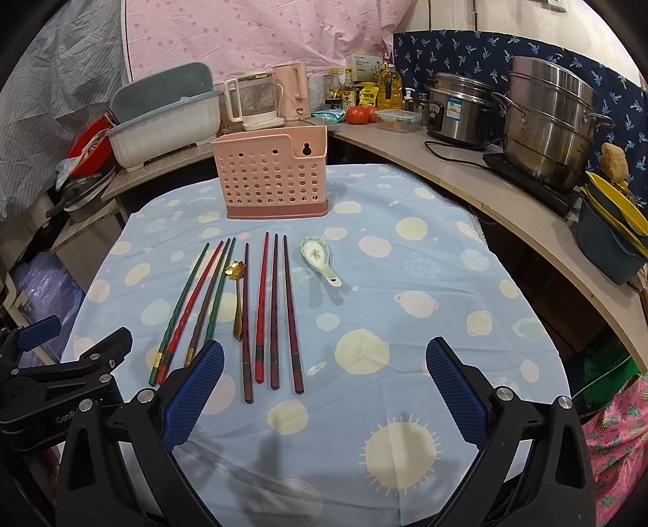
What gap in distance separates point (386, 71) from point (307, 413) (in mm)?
1159

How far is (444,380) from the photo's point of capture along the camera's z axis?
8.9cm

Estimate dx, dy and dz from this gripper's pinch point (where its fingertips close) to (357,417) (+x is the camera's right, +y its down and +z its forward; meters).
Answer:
(0.025, 0.086, 0.059)

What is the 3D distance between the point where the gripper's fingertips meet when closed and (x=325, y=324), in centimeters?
13.4

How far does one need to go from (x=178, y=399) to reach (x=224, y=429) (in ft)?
0.496

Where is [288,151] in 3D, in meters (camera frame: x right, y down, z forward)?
(-0.056, -0.182, 0.344)

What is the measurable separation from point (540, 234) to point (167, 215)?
759 mm

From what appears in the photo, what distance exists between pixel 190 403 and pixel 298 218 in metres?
0.373

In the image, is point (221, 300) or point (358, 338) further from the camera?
point (221, 300)

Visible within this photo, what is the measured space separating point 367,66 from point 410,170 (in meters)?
0.927

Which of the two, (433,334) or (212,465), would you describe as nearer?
(212,465)

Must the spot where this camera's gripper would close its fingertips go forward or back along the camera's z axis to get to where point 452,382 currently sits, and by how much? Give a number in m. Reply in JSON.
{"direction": "back", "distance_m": 0.047}

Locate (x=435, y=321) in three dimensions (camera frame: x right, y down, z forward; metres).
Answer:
(0.122, 0.054, 0.258)

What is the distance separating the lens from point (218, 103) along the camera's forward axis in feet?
2.085

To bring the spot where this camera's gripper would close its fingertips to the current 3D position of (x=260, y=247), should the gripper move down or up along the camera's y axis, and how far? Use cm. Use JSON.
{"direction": "up", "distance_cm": 7.4}

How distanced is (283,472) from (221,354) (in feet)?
0.429

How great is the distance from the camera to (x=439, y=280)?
0.304m

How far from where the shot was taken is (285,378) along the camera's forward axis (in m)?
0.217

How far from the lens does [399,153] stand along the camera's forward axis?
59.7cm

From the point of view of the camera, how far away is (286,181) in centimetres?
37.9

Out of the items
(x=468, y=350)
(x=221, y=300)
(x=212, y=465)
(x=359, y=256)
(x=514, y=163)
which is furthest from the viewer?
(x=514, y=163)

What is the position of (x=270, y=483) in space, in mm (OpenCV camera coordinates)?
(-44, 167, 144)

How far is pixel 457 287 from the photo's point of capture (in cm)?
29.4

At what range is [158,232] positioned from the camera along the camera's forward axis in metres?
0.410

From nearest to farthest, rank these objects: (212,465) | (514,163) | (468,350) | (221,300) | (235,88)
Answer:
(212,465), (468,350), (221,300), (514,163), (235,88)

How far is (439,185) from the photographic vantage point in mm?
489

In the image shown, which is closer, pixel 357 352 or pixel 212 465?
pixel 212 465
